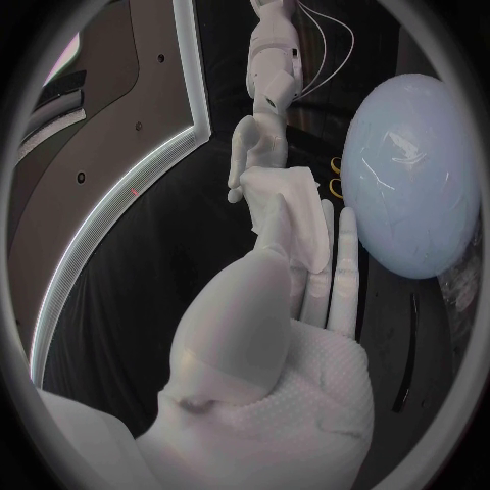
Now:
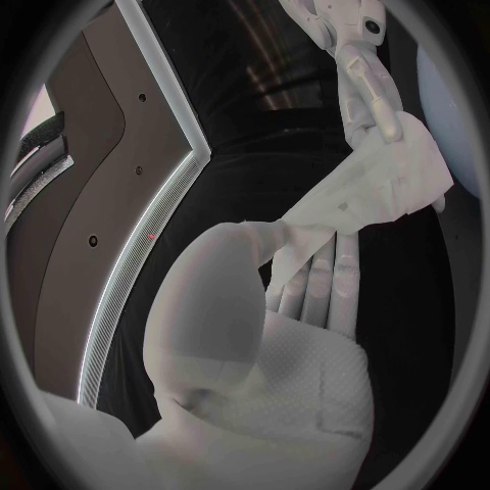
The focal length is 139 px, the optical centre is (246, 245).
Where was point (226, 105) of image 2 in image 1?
[235, 97]
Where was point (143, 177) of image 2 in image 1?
[140, 133]
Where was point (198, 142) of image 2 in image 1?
[201, 119]
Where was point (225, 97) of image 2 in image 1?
[236, 89]
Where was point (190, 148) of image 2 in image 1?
[192, 122]
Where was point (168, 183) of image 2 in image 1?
[163, 148]
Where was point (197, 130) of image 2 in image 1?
[203, 108]
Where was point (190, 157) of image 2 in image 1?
[189, 131]
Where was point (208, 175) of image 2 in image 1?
[201, 154]
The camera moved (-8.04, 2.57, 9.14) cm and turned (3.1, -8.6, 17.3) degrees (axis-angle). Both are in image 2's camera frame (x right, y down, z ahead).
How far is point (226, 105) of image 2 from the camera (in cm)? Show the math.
Match in image 1: (235, 97)
Lens distortion: too large to triangulate
Depth ~ 103.4 cm
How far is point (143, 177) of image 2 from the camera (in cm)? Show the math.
Match in image 1: (140, 133)
Lens distortion: too large to triangulate
Depth ~ 93.7 cm
